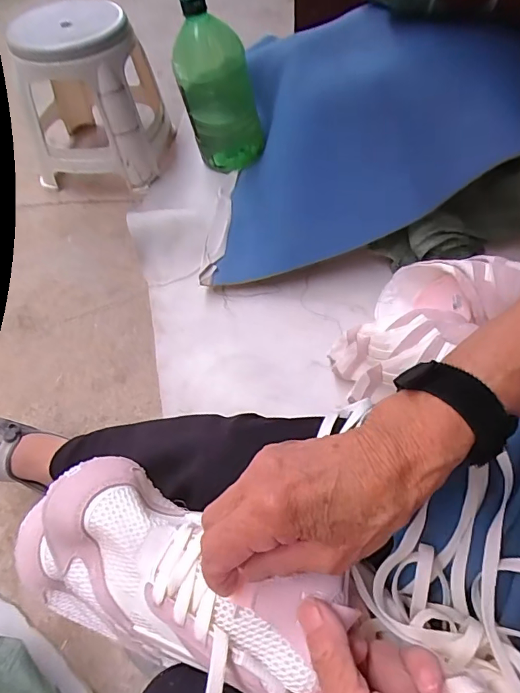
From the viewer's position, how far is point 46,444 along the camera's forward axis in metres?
0.636

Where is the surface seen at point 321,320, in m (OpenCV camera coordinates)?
(0.116, -0.048, 0.863)

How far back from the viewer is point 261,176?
104.7cm

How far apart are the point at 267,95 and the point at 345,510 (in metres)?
1.080

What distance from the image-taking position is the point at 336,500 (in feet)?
0.718

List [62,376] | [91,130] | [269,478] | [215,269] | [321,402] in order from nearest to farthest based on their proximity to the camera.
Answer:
[269,478] → [321,402] → [62,376] → [215,269] → [91,130]

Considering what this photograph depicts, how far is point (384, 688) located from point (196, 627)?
0.103 metres

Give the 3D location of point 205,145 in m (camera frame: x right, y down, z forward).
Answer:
(-0.134, -0.495, 1.123)

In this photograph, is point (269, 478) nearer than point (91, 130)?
Yes

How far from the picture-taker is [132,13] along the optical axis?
1898mm

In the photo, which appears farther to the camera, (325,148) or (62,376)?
(325,148)

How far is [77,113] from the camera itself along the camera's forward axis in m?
1.272

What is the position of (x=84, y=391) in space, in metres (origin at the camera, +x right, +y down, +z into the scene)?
(-0.306, 0.078, 0.802)

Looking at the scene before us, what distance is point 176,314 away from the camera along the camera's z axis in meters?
0.889

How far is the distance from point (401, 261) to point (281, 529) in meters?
0.747

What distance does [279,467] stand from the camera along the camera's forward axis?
0.758 ft

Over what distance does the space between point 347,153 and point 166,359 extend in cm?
63.1

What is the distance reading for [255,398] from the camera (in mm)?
691

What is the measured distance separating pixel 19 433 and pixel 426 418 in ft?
1.936

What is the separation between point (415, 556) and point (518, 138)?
1083 millimetres

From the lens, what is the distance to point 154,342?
85.9 centimetres

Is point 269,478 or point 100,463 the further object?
point 100,463

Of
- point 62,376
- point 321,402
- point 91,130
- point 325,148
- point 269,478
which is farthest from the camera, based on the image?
point 91,130
